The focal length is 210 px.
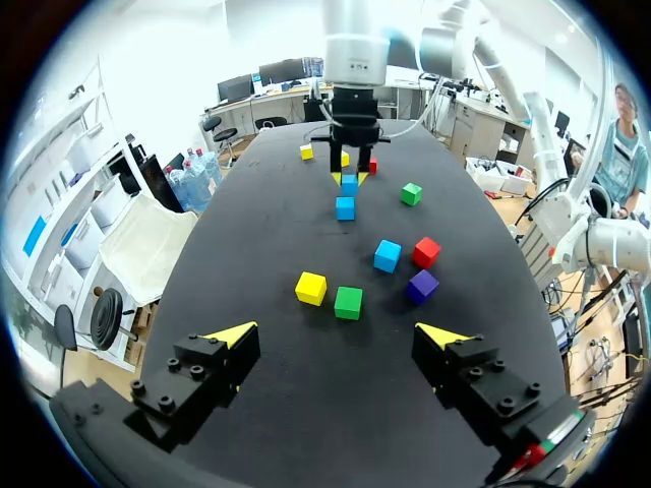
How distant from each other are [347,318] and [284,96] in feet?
8.521

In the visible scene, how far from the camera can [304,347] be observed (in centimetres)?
24.1

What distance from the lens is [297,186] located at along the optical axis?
1.520ft

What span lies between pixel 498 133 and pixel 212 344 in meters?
2.429

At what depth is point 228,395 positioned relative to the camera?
64mm

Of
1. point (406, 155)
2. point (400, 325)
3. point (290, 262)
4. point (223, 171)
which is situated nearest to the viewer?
point (400, 325)

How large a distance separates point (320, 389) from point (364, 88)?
0.401 meters

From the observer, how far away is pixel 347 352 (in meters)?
0.234

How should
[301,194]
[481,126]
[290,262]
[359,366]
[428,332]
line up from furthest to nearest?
[481,126] → [301,194] → [290,262] → [359,366] → [428,332]

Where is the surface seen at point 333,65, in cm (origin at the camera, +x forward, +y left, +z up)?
(21.3, 0.3, 25.1)

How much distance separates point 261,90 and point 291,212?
9.599 feet

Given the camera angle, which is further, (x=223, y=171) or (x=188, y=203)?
(x=223, y=171)

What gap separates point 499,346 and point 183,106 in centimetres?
325.6

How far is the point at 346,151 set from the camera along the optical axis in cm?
57.0

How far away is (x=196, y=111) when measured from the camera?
6.570 feet

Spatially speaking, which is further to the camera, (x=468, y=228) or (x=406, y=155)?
(x=406, y=155)

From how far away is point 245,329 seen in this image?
9.6 cm

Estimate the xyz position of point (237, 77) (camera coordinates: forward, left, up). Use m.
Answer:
(2.144, 1.438, 2.514)

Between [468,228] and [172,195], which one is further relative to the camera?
[172,195]

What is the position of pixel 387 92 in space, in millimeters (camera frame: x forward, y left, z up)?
(2303, -711, 2154)

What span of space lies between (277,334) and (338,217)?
0.724 feet

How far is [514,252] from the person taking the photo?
30.4 centimetres

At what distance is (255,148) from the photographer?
659 mm
